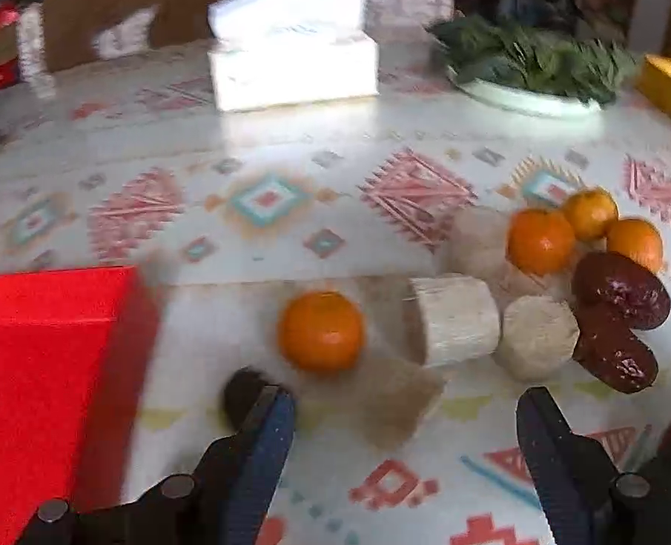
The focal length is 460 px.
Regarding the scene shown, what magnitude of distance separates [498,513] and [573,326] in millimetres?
78

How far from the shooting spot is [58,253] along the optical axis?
9.92 inches

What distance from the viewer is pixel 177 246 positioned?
24.7cm

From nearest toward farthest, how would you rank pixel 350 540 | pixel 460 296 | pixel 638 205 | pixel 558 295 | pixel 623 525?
pixel 623 525 < pixel 350 540 < pixel 460 296 < pixel 558 295 < pixel 638 205

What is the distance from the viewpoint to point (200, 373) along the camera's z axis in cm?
18.5

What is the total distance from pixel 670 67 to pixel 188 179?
542mm

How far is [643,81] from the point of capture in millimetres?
407

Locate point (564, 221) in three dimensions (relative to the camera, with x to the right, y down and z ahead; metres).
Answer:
(0.111, -0.026, 0.201)

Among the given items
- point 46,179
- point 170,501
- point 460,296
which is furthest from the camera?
point 46,179

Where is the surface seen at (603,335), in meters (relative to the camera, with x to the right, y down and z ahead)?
(0.104, 0.025, 0.156)

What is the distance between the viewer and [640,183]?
27.5 centimetres

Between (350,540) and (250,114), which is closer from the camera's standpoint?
(350,540)

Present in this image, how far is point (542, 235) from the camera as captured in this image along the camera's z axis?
0.647 ft

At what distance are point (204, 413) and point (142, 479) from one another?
0.124 ft

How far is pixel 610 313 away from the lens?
0.527 ft

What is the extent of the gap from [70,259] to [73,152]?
0.164 meters

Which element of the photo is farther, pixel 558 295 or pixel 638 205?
pixel 638 205

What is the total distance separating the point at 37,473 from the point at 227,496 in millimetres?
130

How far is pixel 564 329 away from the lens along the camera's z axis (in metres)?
0.160

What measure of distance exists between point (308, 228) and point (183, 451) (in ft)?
0.448

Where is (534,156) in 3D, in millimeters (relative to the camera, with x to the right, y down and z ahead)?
(142, -85, 300)

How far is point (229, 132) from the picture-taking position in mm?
345
